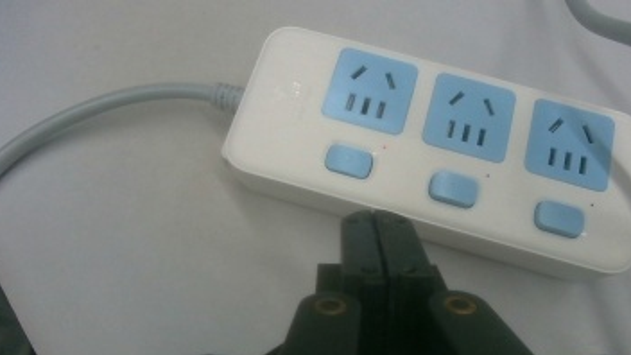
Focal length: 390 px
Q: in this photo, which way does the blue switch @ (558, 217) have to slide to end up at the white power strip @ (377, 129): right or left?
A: left
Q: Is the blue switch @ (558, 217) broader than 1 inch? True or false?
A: false
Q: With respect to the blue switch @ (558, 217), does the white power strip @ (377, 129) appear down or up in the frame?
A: up
